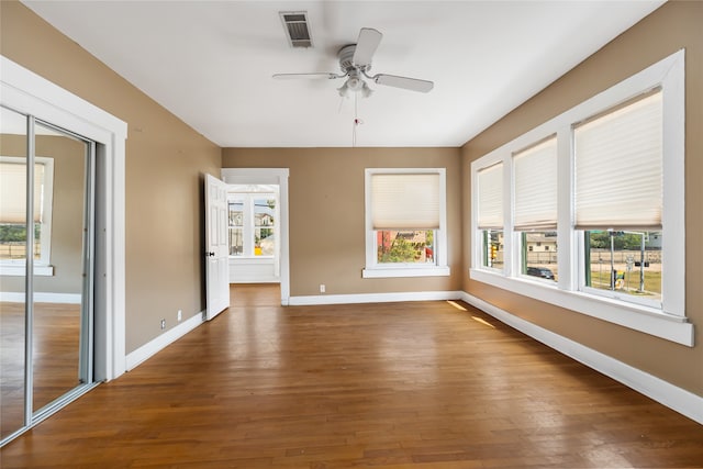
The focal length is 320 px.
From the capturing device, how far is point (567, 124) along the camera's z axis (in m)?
3.06

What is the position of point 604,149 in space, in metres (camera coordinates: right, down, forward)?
(2.16, -0.72, 2.71)

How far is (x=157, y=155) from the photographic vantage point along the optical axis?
11.5 feet

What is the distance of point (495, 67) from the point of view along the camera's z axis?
2.92 metres

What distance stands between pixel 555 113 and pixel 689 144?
53.5 inches

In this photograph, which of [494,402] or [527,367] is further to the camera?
[527,367]

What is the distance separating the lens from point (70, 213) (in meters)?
2.52

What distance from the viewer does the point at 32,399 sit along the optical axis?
213cm

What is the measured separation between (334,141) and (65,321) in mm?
3993

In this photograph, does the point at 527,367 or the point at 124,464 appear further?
the point at 527,367

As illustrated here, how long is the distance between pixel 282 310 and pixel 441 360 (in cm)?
289

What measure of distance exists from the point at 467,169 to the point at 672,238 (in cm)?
349

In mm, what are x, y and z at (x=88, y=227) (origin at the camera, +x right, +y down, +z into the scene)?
(-2215, -55, 2682)

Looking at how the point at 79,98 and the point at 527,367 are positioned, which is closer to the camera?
the point at 79,98

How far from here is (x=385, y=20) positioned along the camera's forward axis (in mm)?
2277

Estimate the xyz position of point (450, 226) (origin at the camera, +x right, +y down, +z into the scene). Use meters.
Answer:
(1.77, -0.14, 5.66)

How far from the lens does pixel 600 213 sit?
9.10 ft

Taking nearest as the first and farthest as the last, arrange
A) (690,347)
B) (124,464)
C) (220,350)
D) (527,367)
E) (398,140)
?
(124,464) < (690,347) < (527,367) < (220,350) < (398,140)

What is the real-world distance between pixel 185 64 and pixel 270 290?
5.13 m

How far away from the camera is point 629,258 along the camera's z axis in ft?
8.73

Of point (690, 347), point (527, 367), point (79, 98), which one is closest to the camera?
point (690, 347)

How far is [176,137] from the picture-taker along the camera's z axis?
155 inches

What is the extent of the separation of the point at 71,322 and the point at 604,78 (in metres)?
4.82
